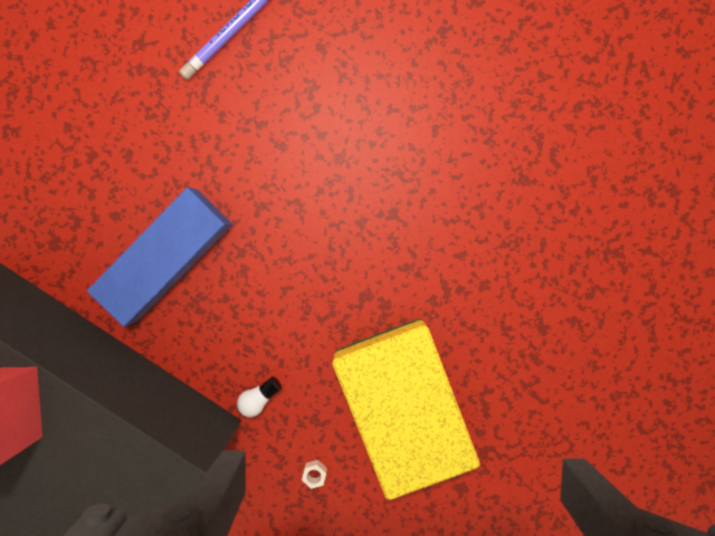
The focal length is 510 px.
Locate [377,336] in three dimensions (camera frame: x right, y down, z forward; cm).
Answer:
(1.4, 4.9, 36.0)

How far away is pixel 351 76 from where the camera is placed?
354 mm

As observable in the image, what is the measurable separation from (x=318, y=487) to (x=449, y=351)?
142 mm

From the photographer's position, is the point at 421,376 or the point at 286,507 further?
the point at 286,507

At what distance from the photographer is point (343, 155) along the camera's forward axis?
359mm

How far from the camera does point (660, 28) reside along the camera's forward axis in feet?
1.147

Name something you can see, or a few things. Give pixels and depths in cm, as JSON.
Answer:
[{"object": "sponge", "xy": [404, 409], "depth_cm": 34.3}, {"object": "block", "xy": [159, 257], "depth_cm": 34.3}, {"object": "pen", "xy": [221, 38], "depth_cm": 34.5}, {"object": "box", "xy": [96, 420], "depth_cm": 29.0}, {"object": "nut", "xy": [311, 480], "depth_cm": 37.4}, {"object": "bulb", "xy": [257, 398], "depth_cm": 35.7}]

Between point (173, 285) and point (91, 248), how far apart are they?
6.5 centimetres

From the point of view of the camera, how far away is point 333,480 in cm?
37.9

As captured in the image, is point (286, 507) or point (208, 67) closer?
point (208, 67)

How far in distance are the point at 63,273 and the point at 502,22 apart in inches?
14.16

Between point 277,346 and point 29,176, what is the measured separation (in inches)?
8.47

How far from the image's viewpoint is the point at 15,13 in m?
0.353

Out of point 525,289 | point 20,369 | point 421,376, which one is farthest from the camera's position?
point 525,289

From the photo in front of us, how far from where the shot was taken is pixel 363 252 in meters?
0.364

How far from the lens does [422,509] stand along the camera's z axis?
38.0 cm

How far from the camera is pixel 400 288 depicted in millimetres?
366

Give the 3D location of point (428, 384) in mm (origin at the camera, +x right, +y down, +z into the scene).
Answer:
(48, 79, 342)
